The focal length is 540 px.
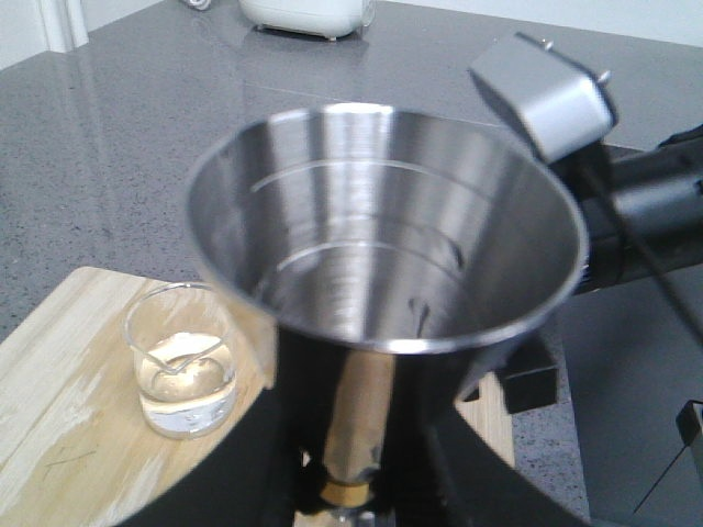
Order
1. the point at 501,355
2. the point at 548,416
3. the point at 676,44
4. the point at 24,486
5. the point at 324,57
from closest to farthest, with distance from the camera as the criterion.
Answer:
the point at 501,355 < the point at 24,486 < the point at 548,416 < the point at 324,57 < the point at 676,44

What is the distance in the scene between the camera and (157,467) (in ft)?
0.82

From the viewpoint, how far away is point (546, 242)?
84mm

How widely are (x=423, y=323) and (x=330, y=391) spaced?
5.1 cm

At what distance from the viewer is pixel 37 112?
569 millimetres

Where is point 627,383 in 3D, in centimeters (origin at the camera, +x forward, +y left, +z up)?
(82.5, -41.6, -21.5)

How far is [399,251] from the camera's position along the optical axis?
4.34 inches

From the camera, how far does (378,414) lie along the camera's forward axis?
6.8cm

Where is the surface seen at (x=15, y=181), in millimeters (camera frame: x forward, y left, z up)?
(461, 284, 51)

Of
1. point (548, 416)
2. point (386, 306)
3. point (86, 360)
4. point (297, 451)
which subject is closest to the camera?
point (297, 451)

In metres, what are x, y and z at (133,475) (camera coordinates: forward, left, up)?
(0.246, 0.098, -0.106)

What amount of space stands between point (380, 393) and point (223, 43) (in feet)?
2.80

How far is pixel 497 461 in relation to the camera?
7.3 cm

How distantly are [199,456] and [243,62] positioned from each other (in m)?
0.63

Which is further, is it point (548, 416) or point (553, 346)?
point (553, 346)

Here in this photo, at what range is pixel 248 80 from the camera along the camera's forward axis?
2.351 feet

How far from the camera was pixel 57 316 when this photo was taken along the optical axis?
319 millimetres

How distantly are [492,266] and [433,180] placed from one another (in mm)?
19

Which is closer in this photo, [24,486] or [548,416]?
[24,486]

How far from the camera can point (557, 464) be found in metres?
0.30

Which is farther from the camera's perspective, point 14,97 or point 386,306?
point 14,97

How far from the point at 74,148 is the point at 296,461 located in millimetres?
517

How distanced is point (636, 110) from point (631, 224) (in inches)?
24.94
